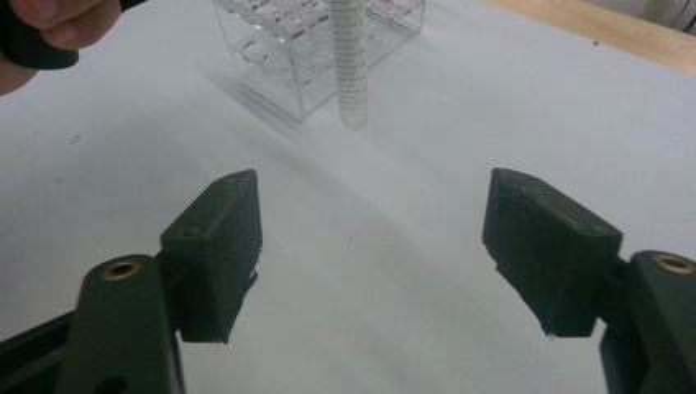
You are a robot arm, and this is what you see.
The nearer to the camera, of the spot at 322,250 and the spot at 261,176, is the spot at 322,250.
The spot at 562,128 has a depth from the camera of 25.7 cm.
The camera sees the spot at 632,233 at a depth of 21.0 cm.
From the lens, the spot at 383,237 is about 21.7 cm away.
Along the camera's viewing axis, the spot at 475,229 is 21.7 cm out.
